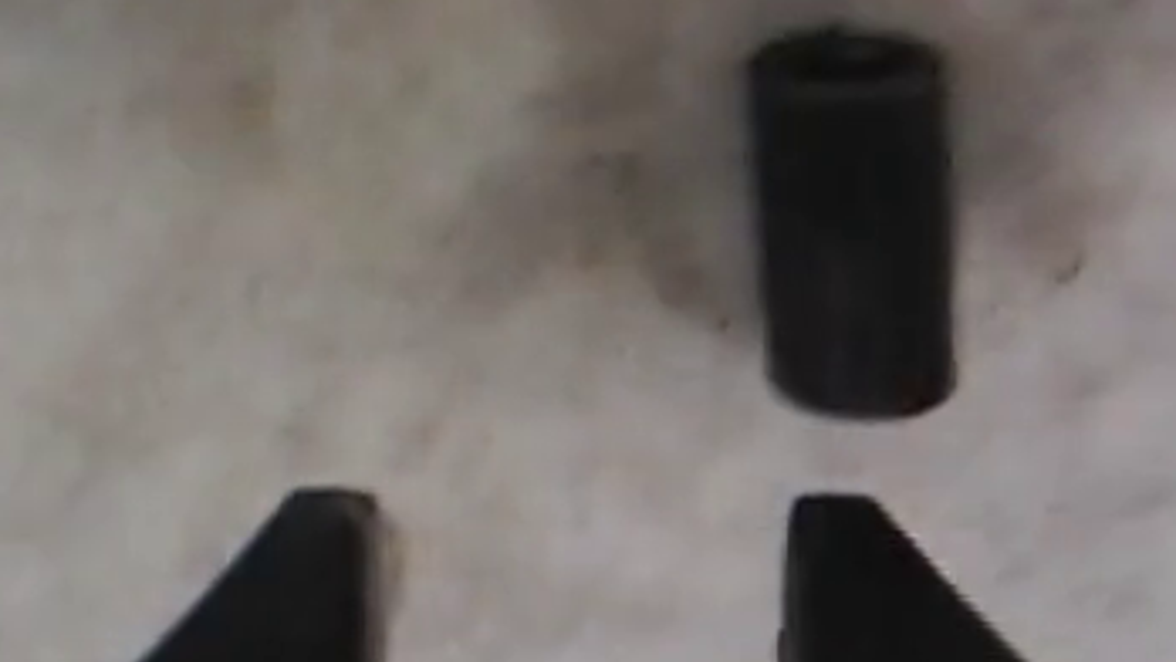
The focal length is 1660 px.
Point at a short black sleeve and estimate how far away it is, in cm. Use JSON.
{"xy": [853, 217], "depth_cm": 14.6}
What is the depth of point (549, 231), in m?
0.152
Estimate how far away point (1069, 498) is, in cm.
17.5
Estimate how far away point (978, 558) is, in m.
0.176
